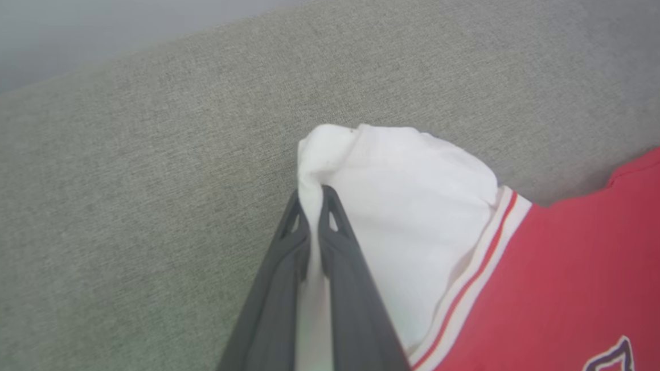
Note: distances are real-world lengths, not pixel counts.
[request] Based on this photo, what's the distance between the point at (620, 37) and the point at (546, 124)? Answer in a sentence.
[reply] In the real scene, the point at (620, 37) and the point at (546, 124) are separated by 14.8 cm, point to point.
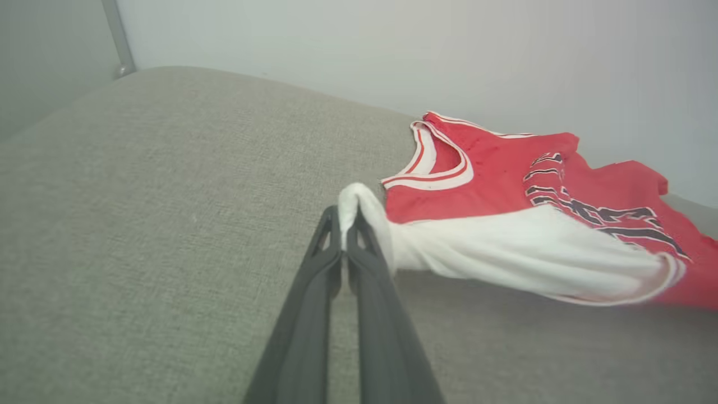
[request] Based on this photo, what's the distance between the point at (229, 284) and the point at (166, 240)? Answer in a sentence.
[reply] In the real scene, the point at (229, 284) and the point at (166, 240) are separated by 5.3 cm, point to point.
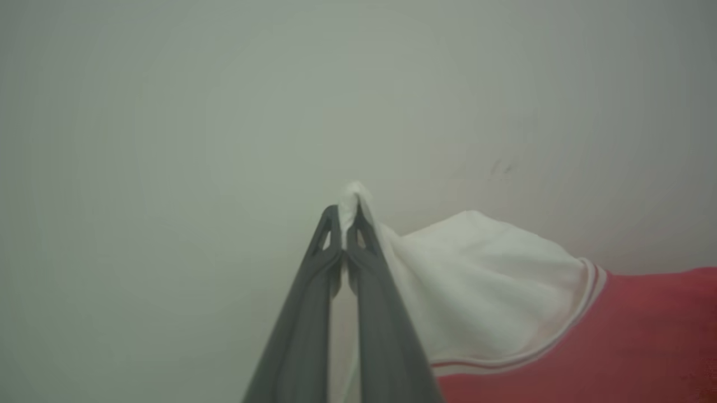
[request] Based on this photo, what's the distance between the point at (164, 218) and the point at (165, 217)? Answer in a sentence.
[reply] In the real scene, the point at (164, 218) and the point at (165, 217) are separated by 0.1 cm, point to point.
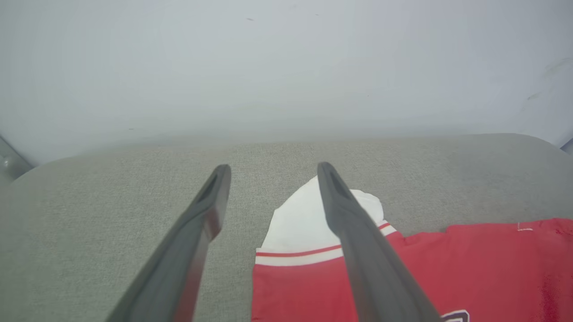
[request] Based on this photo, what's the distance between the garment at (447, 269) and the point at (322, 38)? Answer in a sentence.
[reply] In the real scene, the garment at (447, 269) and the point at (322, 38) are separated by 40.9 cm, point to point.
